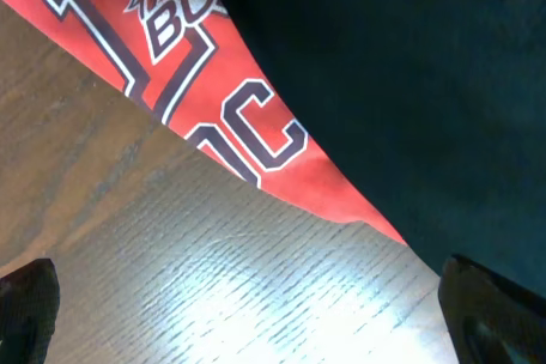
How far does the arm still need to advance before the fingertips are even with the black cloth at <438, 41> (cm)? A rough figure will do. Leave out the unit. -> 13
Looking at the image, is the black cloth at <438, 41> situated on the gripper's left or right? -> right
